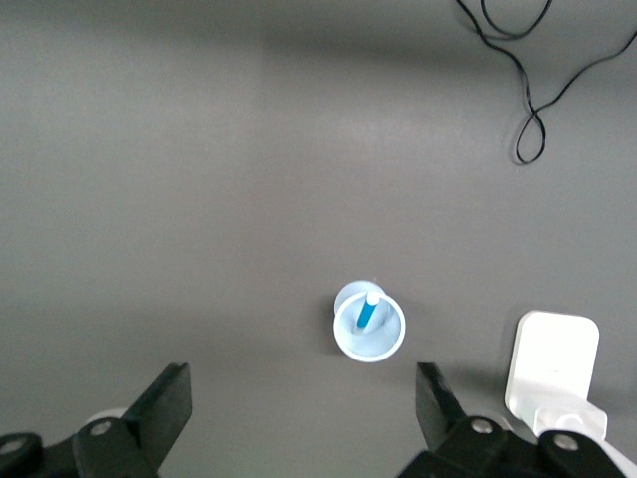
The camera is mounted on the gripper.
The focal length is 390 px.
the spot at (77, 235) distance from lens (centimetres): 57
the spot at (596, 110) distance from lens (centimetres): 55
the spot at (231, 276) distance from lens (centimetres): 58
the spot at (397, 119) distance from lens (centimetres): 55
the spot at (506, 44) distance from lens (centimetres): 54
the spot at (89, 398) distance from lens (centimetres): 59
